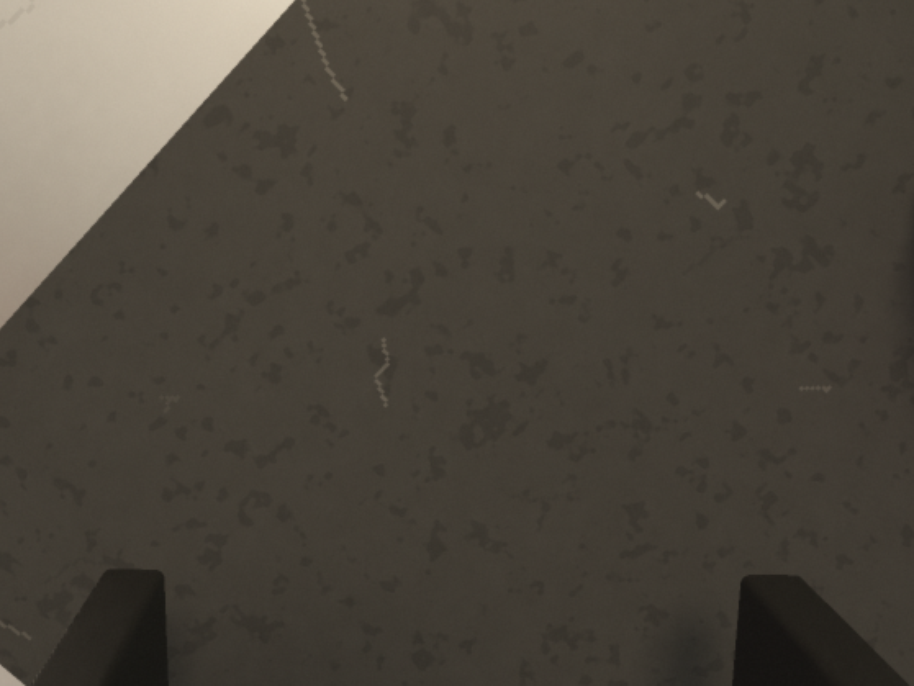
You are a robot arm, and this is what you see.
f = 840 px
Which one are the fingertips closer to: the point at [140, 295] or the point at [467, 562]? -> the point at [467, 562]
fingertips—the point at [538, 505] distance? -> 27mm
